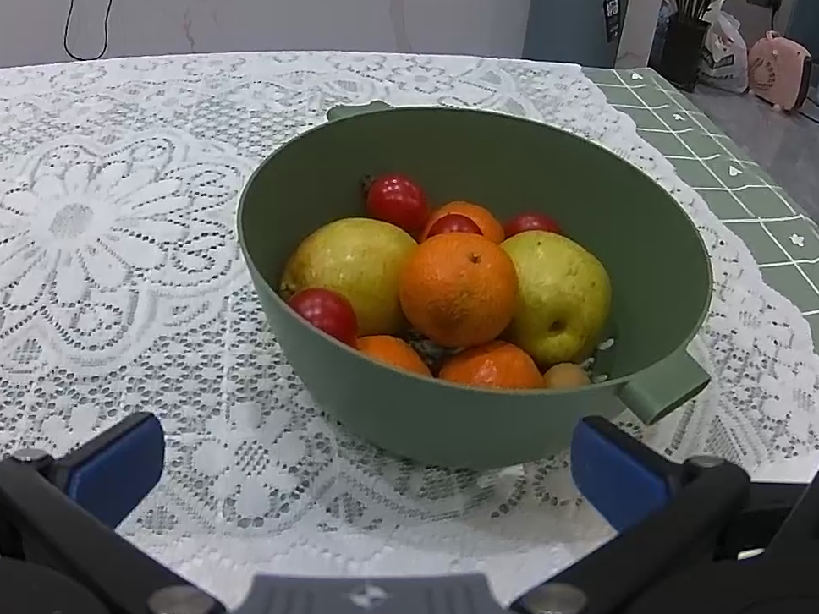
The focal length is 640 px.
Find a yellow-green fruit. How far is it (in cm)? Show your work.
Pixel: (564, 282)
Edges: (556, 234), (558, 363)
Span in the image = √((558 − 556)² + (363 − 234)²) = 129 px
True span ≈ 5.7 cm
Distance from the camera = focal length × true span ÷ span in the image = 640 × 5.7 ÷ 129 = 28.3 cm
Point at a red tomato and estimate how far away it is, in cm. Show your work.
Pixel: (395, 198)
Edges: (366, 188), (428, 211)
Span in the image = √((428 − 366)² + (211 − 188)²) = 66 px
True span ≈ 3.3 cm
Distance from the camera = focal length × true span ÷ span in the image = 640 × 3.3 ÷ 66 = 32.0 cm
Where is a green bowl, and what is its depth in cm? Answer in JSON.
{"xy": [508, 163], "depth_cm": 33.3}
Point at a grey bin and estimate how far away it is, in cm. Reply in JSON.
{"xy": [579, 2], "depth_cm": 136.1}
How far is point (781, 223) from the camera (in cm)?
41.7
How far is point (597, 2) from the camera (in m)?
1.35
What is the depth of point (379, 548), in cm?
22.3
